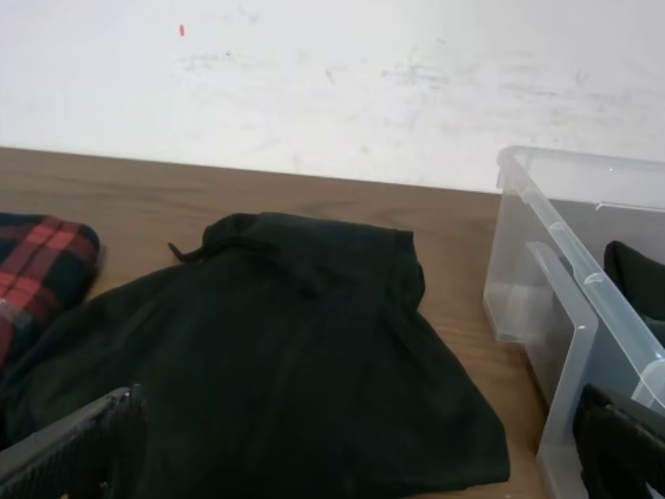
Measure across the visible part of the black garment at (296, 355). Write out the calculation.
True size ≈ 26.4 cm
Opposite edges: (28, 355), (452, 355)
Size in the image = 452 − 28 = 424 px
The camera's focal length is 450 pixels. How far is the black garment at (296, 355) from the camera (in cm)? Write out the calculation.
Distance = focal length × true size / size in the image = 450 × 26.4 / 424 = 28.0 cm
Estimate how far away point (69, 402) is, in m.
0.24
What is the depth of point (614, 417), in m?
0.08
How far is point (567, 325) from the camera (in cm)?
27.0
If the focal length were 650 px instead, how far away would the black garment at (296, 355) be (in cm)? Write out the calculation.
Distance = focal length × true size / size in the image = 650 × 26.4 / 424 = 40.5 cm
